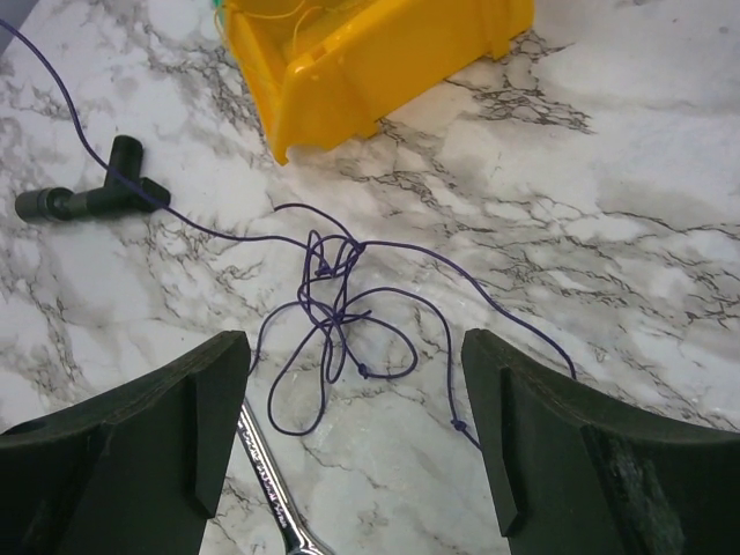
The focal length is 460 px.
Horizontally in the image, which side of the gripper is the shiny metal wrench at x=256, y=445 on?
Left.
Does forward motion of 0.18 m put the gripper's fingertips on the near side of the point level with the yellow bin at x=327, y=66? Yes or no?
No.
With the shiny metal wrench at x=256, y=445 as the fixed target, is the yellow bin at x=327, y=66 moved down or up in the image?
Down.
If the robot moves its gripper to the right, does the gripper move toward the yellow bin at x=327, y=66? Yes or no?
No.
